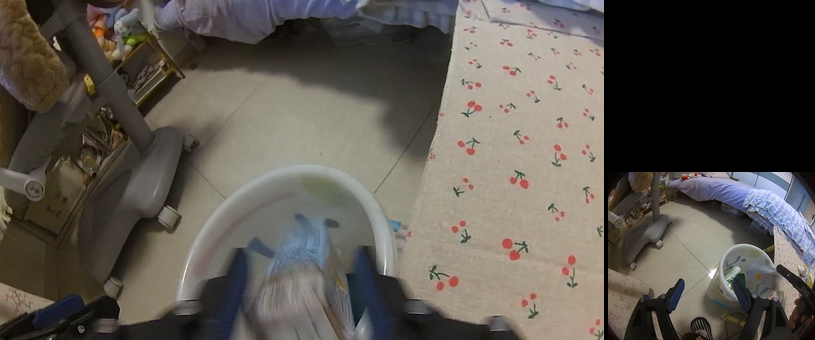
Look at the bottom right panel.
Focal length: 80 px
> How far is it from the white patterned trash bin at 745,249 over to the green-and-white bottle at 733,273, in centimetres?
11.4
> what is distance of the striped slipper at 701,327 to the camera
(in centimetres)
30.7
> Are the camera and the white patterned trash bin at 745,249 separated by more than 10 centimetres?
yes
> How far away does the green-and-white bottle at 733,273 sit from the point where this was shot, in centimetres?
31.3
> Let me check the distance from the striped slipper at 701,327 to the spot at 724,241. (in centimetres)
61.4
